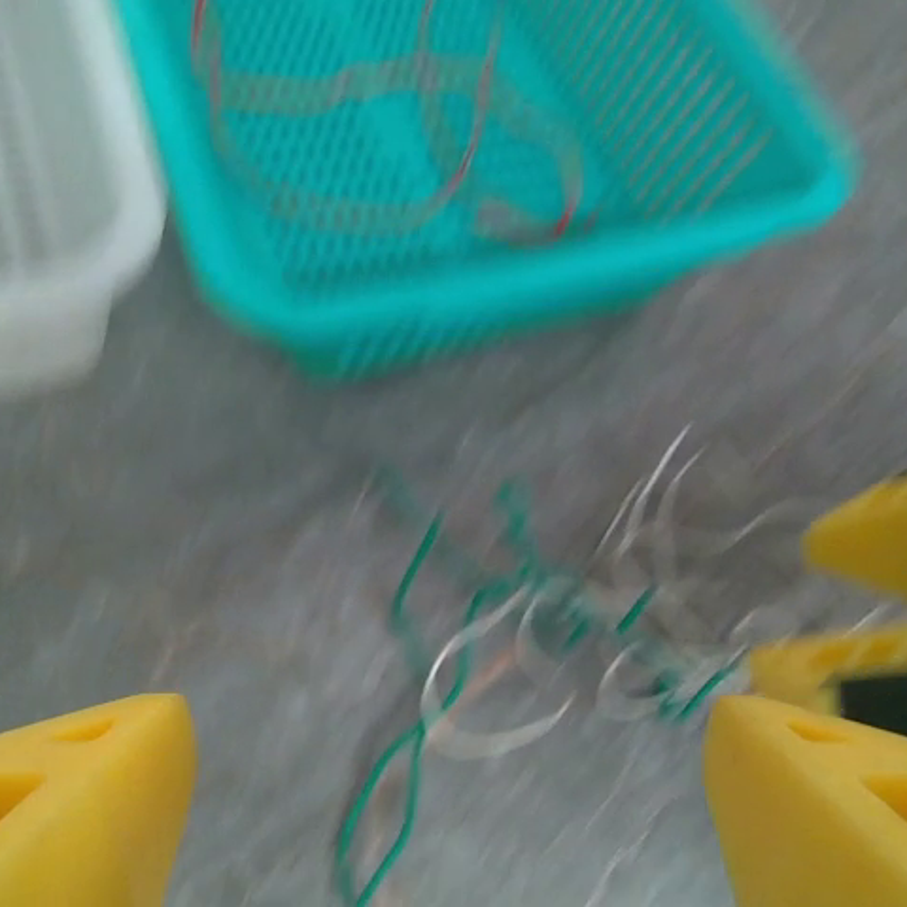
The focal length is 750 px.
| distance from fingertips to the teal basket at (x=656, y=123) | 35.6 cm. |
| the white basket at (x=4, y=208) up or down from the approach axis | Up. |
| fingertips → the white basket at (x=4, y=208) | 34.4 cm. |
